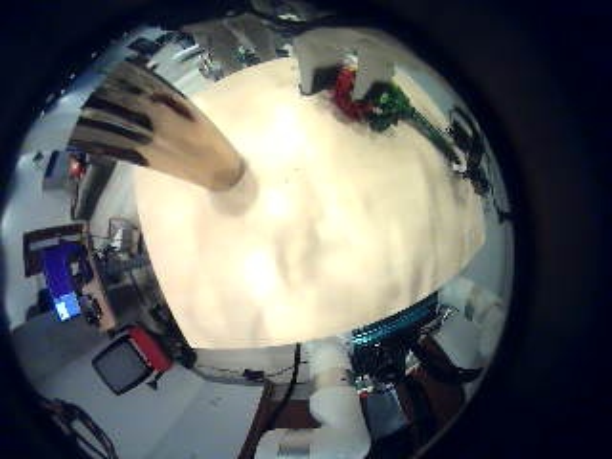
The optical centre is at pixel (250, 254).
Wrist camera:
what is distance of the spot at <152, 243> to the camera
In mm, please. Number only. 399
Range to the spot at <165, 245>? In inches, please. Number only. 15.1
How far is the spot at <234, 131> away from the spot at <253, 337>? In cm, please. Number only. 53.1
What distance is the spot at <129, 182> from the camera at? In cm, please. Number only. 144.8
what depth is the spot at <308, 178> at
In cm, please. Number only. 25.7
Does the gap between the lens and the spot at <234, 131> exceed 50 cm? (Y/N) N
